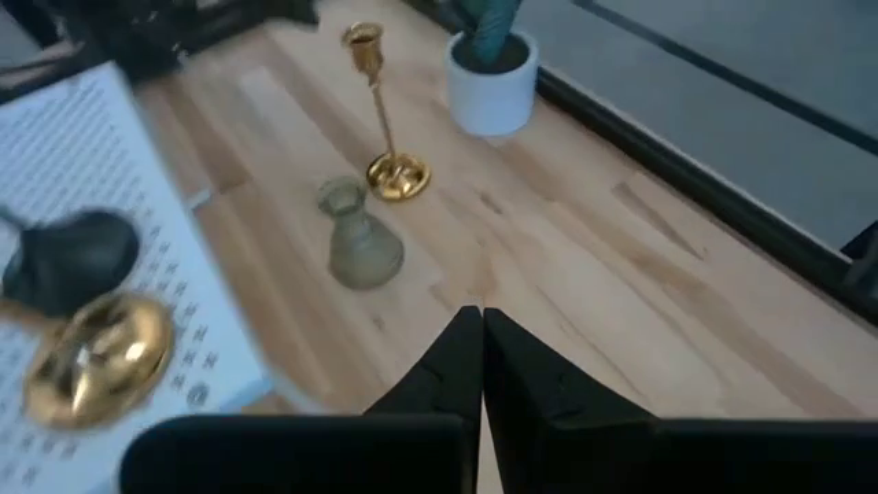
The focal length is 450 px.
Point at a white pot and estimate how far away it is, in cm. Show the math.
Pixel: (489, 96)
Opposite edges: (448, 85), (535, 83)
Apparent size = √((535 − 448)² + (85 − 83)²) = 87 px
Actual size ≈ 9.1 cm
Distance = focal length × actual size ÷ apparent size = 450 × 9.1 ÷ 87 = 47.1 cm
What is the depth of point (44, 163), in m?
0.30
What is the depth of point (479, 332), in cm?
8.7
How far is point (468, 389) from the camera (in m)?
0.07
